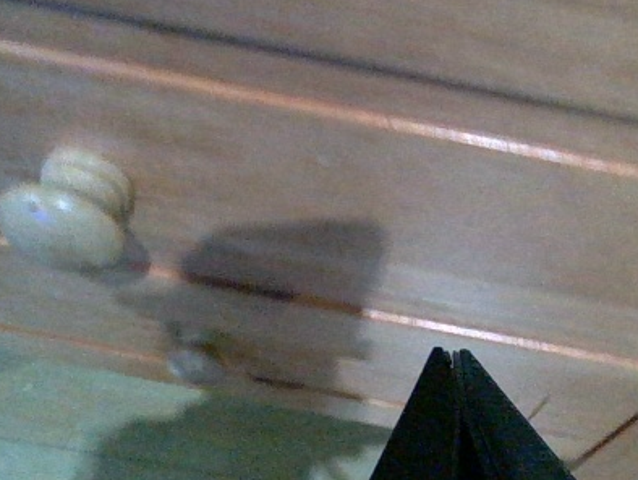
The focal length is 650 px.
how far away is the surface at x=214, y=64 from the surface at x=211, y=124
(in cm) about 1.6 cm
how far away is the surface at x=616, y=355 from the surface at x=586, y=132
(in cm) about 9.1 cm
how far away is the surface at x=441, y=125 from the surface at x=122, y=412
(in cm) about 39.1 cm
Need the closer of the surface at x=586, y=132 and the surface at x=122, y=412 to the camera. the surface at x=586, y=132
